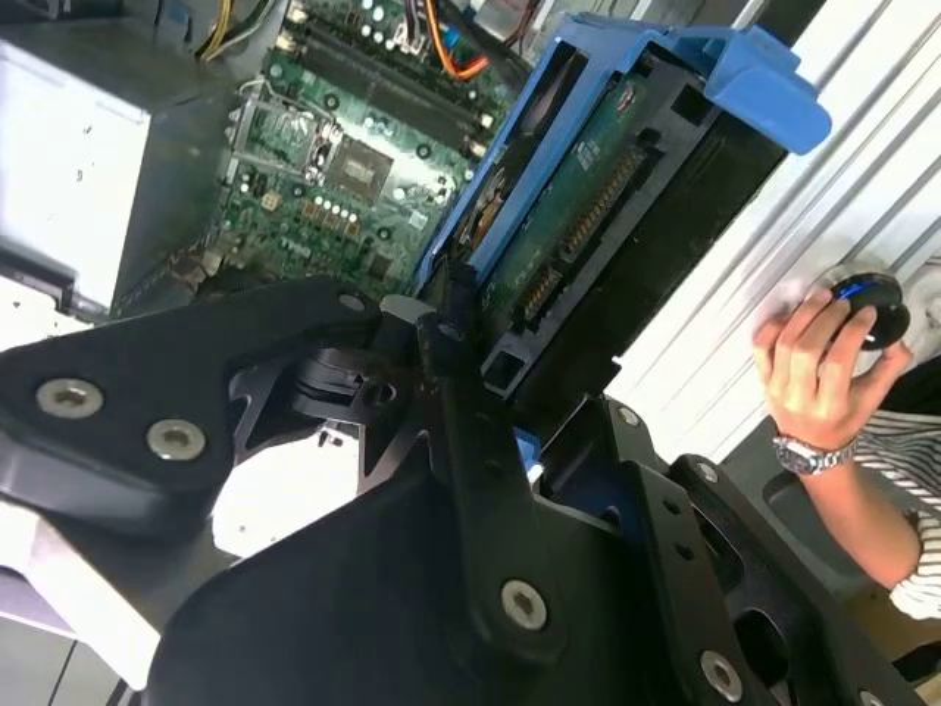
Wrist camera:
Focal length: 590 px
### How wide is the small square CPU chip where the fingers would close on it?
4.1 cm

